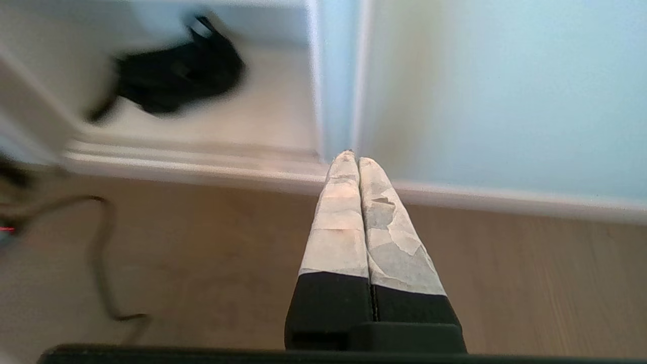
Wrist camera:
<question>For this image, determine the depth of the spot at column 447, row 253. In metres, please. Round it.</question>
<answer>0.89 m</answer>
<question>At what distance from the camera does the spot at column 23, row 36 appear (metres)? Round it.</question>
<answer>0.79 m</answer>
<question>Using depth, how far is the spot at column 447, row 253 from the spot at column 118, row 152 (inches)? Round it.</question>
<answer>40 in</answer>
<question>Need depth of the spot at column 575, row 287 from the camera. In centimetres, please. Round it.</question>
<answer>84 cm</answer>
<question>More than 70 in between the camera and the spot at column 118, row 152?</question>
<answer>no</answer>
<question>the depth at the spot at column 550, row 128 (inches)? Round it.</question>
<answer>26 in</answer>
